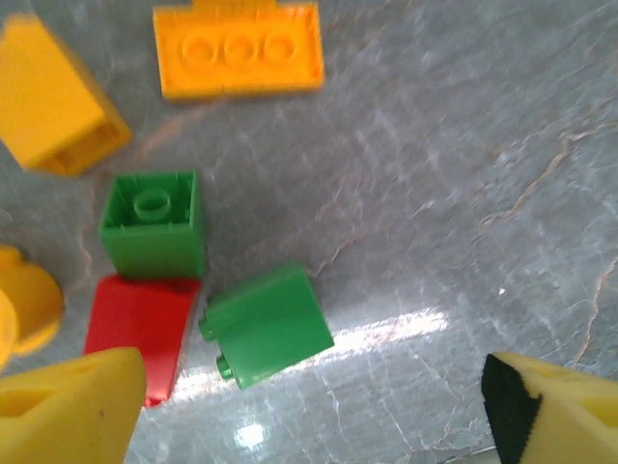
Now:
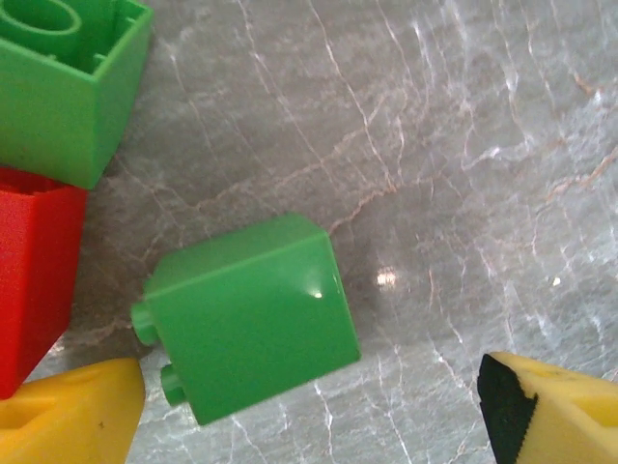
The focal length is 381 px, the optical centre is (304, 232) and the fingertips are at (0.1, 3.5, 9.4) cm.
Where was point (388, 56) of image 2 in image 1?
[343, 154]
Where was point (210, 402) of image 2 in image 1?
[244, 375]
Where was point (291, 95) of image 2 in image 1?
[283, 187]
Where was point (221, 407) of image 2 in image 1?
[251, 378]
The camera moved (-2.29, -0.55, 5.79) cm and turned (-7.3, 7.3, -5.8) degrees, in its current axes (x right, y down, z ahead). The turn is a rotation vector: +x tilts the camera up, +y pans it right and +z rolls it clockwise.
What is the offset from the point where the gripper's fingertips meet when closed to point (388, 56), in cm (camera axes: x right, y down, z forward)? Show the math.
Match in image 1: (343, 154)
Lens distortion: small
Corrected for the turn = (343, 154) rotated by (7.3, -7.3, 5.8) degrees = (305, 105)
Shift in x = 305 - 388 = -83 px
Pixels from centre = 305 - 304 = 1 px
Depth = (focal length · move right - pixels from centre · move ahead) / shift = (381 · (-2.29) - 1 · 5.79) / (-83) = (-872.49 - 5.79) / (-83) = -878.28 / (-83) = 10.6 cm
Right of the camera = (x - centre x) · depth / focal length = (388 - 304) · 10.6 / 381 = 2.3 cm
Down from the camera = (y - centre y) · depth / focal length = (56 - 232) · 10.6 / 381 = -4.9 cm
Offset = (right, down, depth) - fingertips = (2.3, -4.9, 10.6) - (0.1, 3.5, 9.4) = (2.2, -8.4, 1.2) cm
Between the fingers? no
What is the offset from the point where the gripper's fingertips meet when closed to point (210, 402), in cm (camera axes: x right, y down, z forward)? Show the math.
Match in image 1: (244, 375)
Lens distortion: small
Corrected for the turn = (244, 375) rotated by (7.3, -7.3, 5.8) degrees = (184, 316)
Shift in y = 316 - 402 = -86 px
Pixels from centre = 316 - 232 = 84 px
Depth = (focal length · move down - pixels from centre · move ahead) / shift = (381 · (-0.55) - 84 · 5.79) / (-86) = (-209.55 - 486.36) / (-86) = -695.91 / (-86) = 8.1 cm
Right of the camera = (x - centre x) · depth / focal length = (210 - 304) · 8.1 / 381 = -2.0 cm
Down from the camera = (y - centre y) · depth / focal length = (402 - 232) · 8.1 / 381 = 3.6 cm
Offset = (right, down, depth) - fingertips = (-2.0, 3.6, 8.1) - (0.1, 3.5, 9.4) = (-2.1, 0.1, -1.3) cm
Between the fingers? maybe
